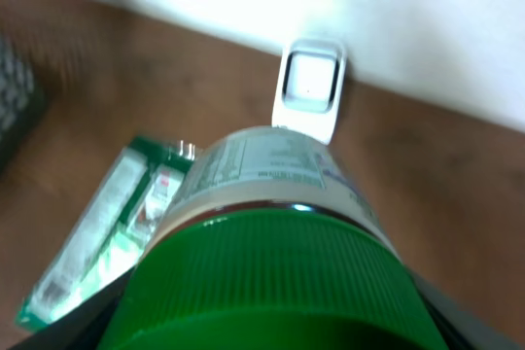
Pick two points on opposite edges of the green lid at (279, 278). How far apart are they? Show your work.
Real size ≈ 6.0 cm
Opposite edges: (130, 280), (409, 278)
Apparent size = √((409 − 130)² + (280 − 278)²) = 279 px
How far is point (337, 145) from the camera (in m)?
0.489
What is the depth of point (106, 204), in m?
0.455
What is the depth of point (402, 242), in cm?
44.1
